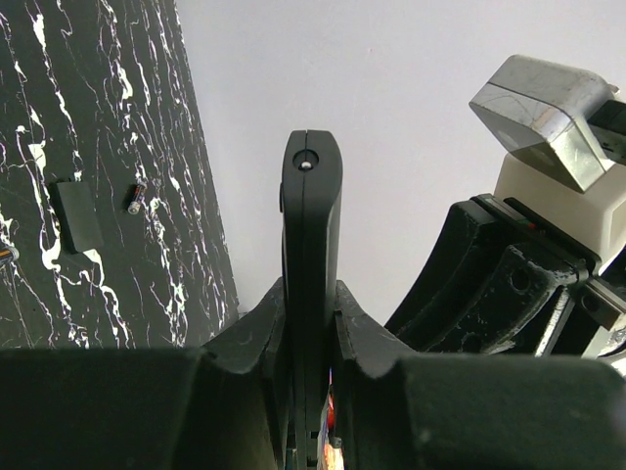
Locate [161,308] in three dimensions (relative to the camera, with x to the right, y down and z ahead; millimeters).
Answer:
(-171, 79, 424)

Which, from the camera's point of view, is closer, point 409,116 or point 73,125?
point 73,125

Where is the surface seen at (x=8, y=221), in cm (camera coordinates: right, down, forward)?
(-19.7, -1.1, 24.2)

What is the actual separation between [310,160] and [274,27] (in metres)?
0.749

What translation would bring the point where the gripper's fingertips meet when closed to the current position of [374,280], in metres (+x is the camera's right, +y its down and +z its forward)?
(0.126, 0.068, 0.644)

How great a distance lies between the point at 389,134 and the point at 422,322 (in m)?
0.620

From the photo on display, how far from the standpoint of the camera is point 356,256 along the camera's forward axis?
2.575ft

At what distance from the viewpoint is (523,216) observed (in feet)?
0.545

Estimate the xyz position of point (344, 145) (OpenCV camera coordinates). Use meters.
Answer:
(0.059, -0.183, 0.749)

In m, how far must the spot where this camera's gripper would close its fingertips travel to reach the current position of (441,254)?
0.069

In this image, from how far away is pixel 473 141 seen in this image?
0.738 m

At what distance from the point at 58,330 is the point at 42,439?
0.292 m

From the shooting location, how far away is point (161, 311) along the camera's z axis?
42.4 cm

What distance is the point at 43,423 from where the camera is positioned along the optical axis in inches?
1.20

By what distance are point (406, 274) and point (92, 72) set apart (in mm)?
633

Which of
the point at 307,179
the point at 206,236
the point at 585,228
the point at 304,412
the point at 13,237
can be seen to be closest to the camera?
the point at 307,179

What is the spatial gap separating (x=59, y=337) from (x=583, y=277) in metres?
0.314

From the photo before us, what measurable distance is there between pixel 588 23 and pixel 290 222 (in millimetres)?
901

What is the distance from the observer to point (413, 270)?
0.790 m

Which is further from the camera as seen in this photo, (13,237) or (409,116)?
(409,116)

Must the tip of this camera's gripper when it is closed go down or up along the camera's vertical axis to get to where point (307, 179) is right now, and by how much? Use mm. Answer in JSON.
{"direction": "up", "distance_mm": 32}

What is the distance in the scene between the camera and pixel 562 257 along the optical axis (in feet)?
0.469

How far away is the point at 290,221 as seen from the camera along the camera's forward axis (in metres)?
0.079

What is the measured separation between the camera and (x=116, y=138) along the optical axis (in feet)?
1.282

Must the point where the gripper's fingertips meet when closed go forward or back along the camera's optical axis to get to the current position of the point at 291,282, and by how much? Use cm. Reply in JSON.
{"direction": "back", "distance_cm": 6.3}

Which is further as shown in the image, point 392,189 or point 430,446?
point 392,189

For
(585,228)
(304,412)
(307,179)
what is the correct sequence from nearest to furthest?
(307,179) < (304,412) < (585,228)
